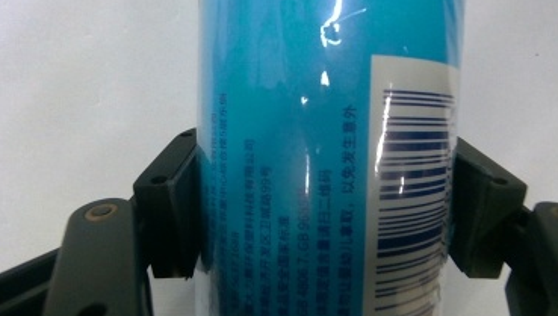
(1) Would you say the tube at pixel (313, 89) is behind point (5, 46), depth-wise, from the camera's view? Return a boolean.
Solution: false
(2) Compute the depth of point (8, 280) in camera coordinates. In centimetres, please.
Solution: 6.5
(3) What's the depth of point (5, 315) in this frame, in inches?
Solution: 2.5
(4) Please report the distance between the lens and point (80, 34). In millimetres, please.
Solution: 105
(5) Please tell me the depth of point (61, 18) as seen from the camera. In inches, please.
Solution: 4.1
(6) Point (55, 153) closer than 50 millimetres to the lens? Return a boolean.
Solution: false
